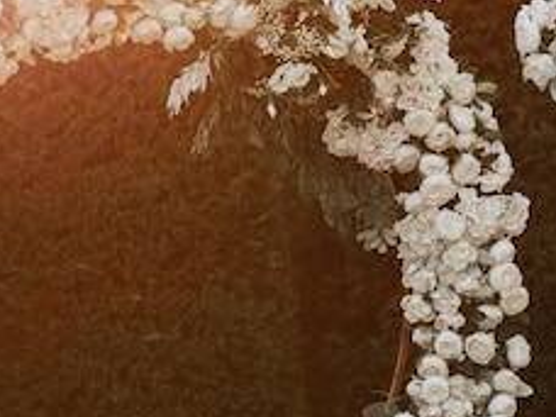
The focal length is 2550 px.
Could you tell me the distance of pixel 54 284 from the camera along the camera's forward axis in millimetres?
9791

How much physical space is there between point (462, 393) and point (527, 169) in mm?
3785

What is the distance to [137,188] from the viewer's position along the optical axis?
385 inches

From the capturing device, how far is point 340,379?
10.7m

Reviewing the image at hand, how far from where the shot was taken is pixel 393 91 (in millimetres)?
6856

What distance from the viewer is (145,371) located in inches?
381

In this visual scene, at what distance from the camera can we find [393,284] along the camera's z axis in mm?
10547

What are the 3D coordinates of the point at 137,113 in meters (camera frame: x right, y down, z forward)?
(-0.54, -0.37, 9.83)

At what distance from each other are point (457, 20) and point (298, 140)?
11.8ft

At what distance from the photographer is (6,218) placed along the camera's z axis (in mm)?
9899

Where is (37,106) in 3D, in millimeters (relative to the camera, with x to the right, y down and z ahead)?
(-933, -399, 9895)

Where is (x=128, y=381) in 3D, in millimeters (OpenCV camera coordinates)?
(-568, 657, 9673)

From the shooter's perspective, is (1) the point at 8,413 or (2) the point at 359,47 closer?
(2) the point at 359,47

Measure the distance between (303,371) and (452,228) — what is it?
3.96 metres

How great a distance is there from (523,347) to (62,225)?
3320 mm

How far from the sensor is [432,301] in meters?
6.92

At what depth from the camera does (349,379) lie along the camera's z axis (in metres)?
10.6

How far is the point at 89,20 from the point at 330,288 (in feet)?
14.0

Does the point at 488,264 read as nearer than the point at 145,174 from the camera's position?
Yes

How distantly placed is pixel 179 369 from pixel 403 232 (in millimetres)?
2926
